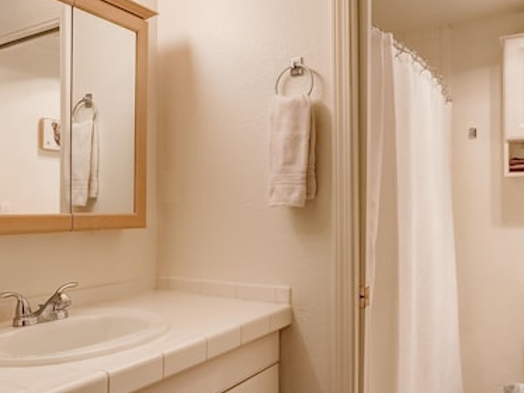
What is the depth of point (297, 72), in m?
1.598
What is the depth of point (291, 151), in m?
1.506
